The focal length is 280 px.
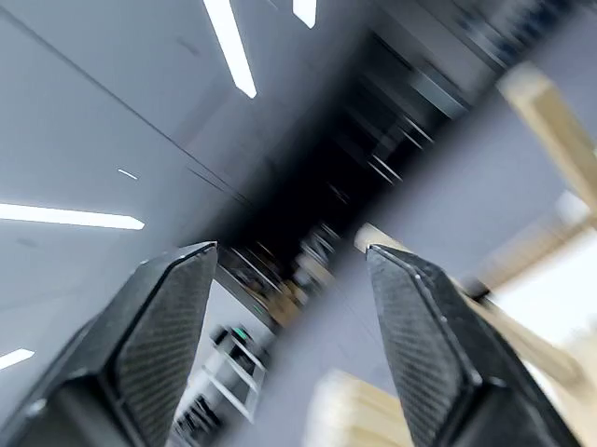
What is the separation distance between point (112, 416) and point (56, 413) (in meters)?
0.010

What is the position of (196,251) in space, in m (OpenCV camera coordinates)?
(-0.031, 0.004, 0.086)

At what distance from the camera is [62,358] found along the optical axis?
1.98 inches

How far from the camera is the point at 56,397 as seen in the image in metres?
0.044

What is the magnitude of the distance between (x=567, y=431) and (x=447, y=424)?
19 mm

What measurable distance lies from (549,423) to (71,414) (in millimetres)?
76

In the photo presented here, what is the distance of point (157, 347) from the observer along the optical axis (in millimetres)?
63

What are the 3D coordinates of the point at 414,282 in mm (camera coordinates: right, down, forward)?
(28, 11, 68)

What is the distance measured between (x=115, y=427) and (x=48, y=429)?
13 mm

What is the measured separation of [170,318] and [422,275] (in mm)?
62

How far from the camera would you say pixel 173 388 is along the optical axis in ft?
0.231

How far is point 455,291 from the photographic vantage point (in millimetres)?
64

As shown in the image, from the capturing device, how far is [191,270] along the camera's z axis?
0.266 feet

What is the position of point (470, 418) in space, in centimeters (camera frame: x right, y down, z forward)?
(3.2, 3.3, 5.2)

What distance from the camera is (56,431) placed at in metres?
0.044

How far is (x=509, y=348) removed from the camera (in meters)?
0.054

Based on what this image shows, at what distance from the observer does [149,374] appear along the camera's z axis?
0.060 meters
